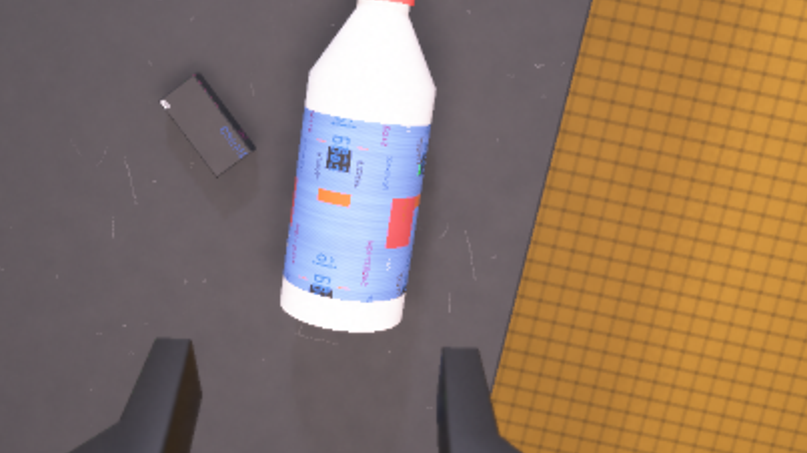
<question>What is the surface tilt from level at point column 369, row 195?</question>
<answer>around 12 degrees</answer>
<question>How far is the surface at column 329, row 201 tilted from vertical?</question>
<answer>around 67 degrees</answer>
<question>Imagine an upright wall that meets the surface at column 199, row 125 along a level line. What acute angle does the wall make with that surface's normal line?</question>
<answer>around 0 degrees</answer>
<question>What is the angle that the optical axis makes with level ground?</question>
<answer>around 76 degrees</answer>
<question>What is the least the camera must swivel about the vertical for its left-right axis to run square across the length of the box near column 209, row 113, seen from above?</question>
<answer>around 32 degrees</answer>
